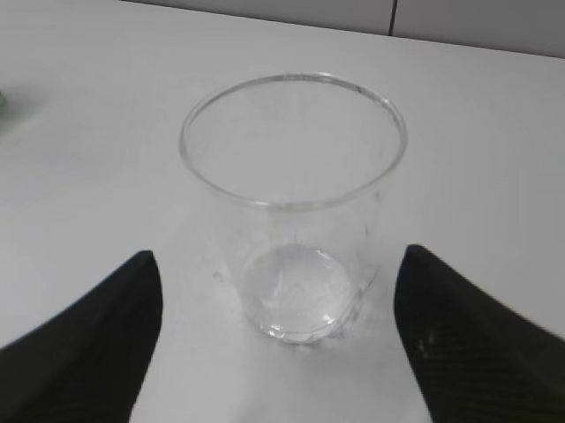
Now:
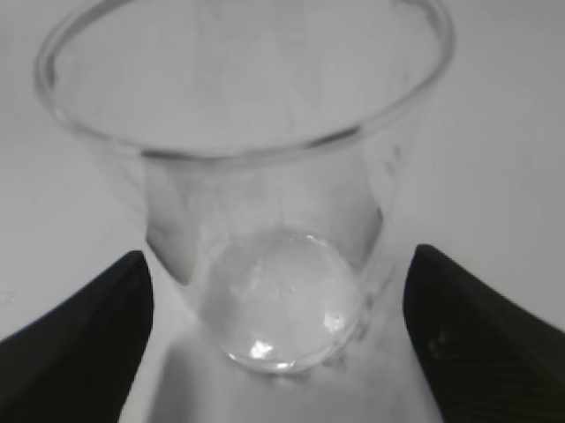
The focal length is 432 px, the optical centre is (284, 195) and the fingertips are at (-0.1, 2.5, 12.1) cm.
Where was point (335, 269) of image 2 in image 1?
[334, 273]
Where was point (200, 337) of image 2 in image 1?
[240, 314]
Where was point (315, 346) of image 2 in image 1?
[322, 325]
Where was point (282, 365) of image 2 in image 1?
[300, 336]
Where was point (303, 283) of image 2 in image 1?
[312, 282]
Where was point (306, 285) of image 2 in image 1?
[314, 284]
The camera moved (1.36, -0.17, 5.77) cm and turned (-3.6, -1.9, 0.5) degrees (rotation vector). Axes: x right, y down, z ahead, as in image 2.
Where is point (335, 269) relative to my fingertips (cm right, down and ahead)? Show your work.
Same point in image 1: (334, 273)
Lens distortion: small
Without the rotation = (334, 273) rotated by (3.6, 1.9, -0.5) degrees = (349, 245)
Shift in y = 245 - 269 = -24 px
Pixels from centre = 245 - 195 = 50 px
Depth = (focal length × move down - pixels from centre × move ahead) / shift = (432 × (-0.17) - 50 × 5.77) / (-24) = (-73.44 - 288.5) / (-24) = -361.94 / (-24) = 15.1 cm
Right of the camera = (x - centre x) × depth / focal length = (335 - 284) × 15.1 / 432 = 1.8 cm
Down from the camera = (y - centre y) × depth / focal length = (269 - 195) × 15.1 / 432 = 2.6 cm
From the fingertips = (right, down, depth) - fingertips = (1.8, 2.6, 15.1) - (-0.1, 2.5, 12.1) = (1.9, 0.1, 3.0) cm
Between the fingers? no
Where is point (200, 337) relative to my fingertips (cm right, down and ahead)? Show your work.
Same point in image 1: (240, 314)
Lens distortion: small
Without the rotation = (240, 314) rotated by (3.6, 1.9, -0.5) degrees = (256, 285)
Shift in x = 256 - 200 = 56 px
Pixels from centre = 256 - 284 = -28 px
Depth = (focal length × move right - pixels from centre × move ahead) / shift = (432 × 1.36 - (-28) × 5.77) / 56 = (587.52 - (-161.56)) / 56 = 749.08 / 56 = 13.4 cm
Right of the camera = (x - centre x) × depth / focal length = (200 - 284) × 13.4 / 432 = -2.6 cm
Down from the camera = (y - centre y) × depth / focal length = (337 - 195) × 13.4 / 432 = 4.4 cm
From the fingertips = (right, down, depth) - fingertips = (-2.6, 4.4, 13.4) - (-0.1, 2.5, 12.1) = (-2.5, 1.9, 1.3) cm
Between the fingers? no
